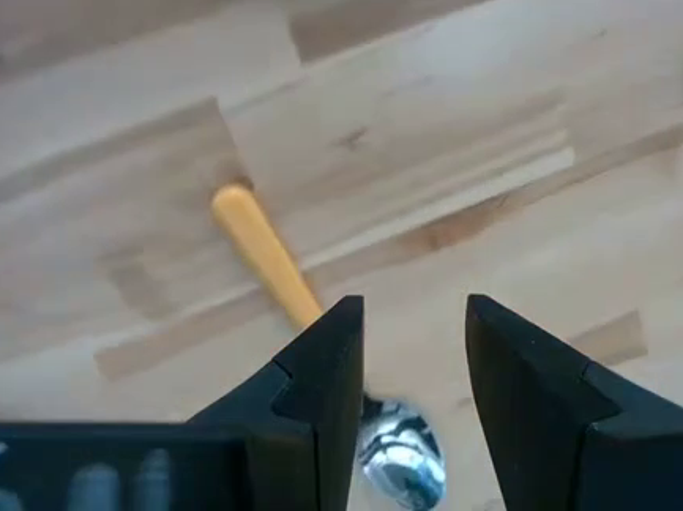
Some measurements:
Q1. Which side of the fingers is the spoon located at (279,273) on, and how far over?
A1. 55 mm left

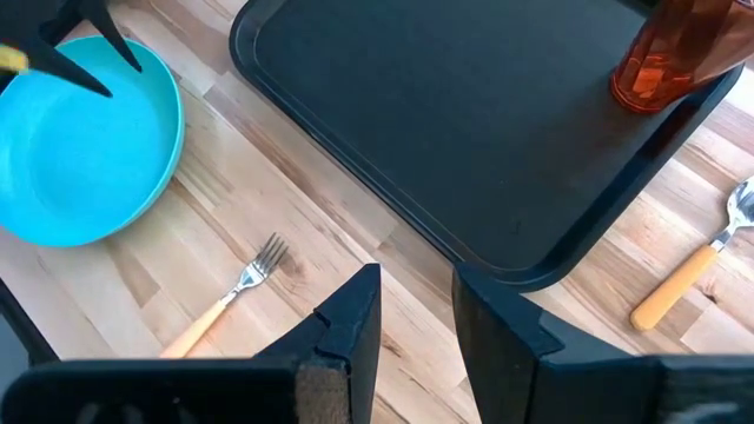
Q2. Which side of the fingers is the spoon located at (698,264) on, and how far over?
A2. 271 mm right

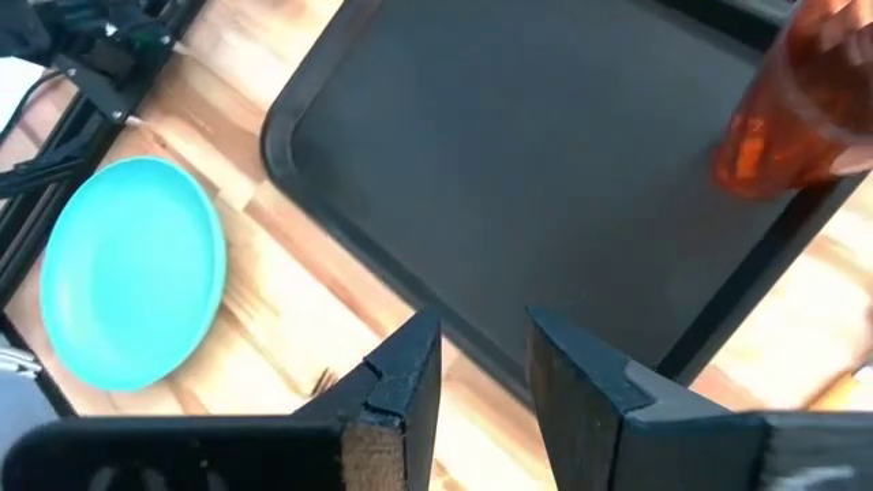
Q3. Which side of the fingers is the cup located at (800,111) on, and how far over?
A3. 150 mm right

